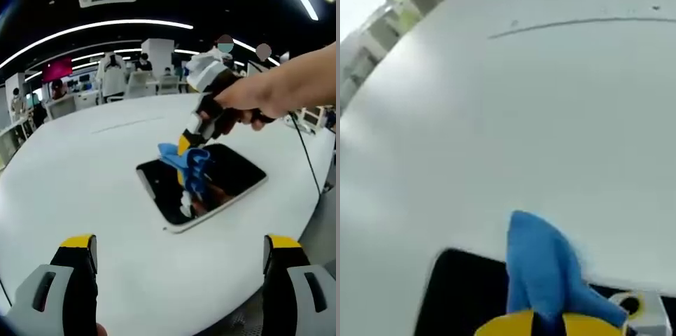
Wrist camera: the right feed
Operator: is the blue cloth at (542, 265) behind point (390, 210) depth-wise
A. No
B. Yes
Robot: A
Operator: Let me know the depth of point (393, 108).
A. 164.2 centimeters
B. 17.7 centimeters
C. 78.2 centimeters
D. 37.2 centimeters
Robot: D
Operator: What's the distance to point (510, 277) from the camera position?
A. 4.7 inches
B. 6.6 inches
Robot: A
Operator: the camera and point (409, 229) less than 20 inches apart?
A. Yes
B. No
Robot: A
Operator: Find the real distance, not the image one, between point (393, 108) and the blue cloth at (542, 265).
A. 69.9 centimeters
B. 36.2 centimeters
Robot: B
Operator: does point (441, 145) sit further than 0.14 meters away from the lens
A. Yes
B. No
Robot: A
